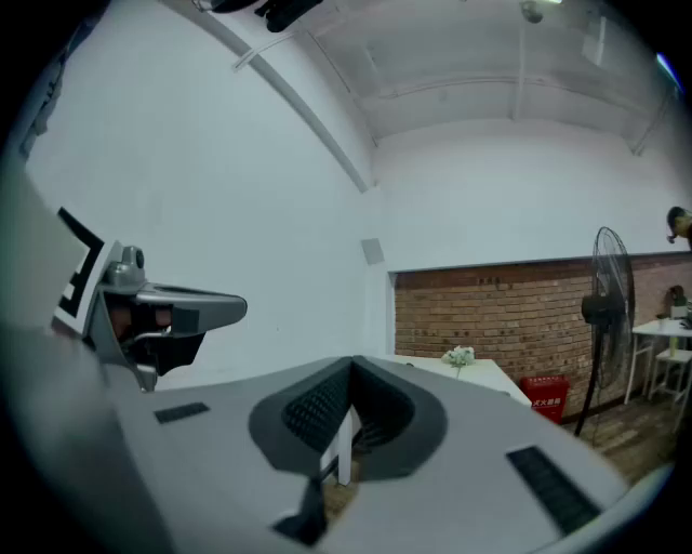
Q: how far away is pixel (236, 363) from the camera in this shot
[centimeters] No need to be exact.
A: 40 centimetres.
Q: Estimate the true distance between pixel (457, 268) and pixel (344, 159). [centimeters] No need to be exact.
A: 125 centimetres.
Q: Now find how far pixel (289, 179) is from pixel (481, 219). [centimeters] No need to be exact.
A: 137 centimetres.
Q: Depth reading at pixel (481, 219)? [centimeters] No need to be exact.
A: 105 centimetres.
